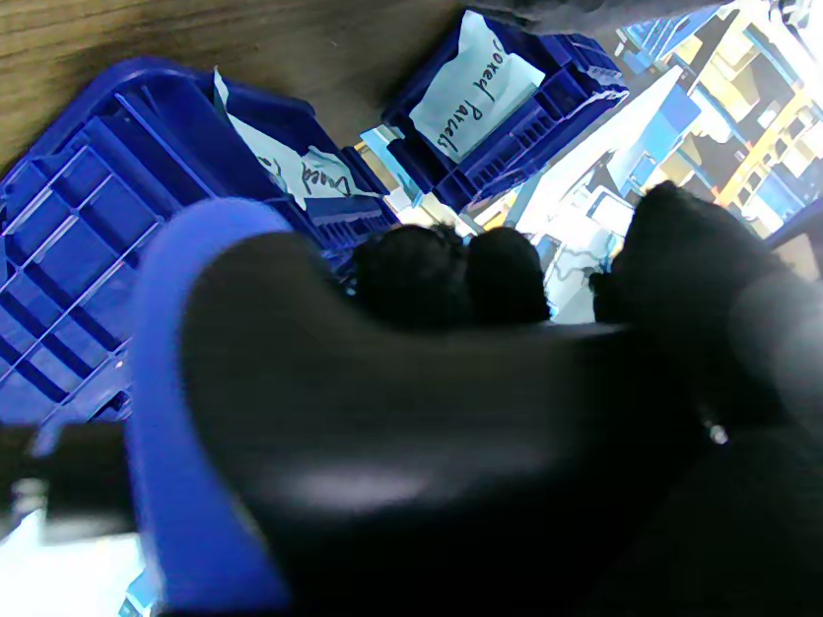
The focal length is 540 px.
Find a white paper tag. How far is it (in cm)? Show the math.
Position in the image: (486, 81)
Edge pixels: (423, 135), (504, 48)
Size in the image = sqrt((504 - 423)^2 + (135 - 48)^2) = 119 px
Real size: about 12.4 cm
Distance = focal length * real size / size in the image = 540 * 12.4 / 119 = 56.3 cm
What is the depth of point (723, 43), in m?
1.115
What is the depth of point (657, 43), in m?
1.071
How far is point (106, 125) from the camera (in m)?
0.236
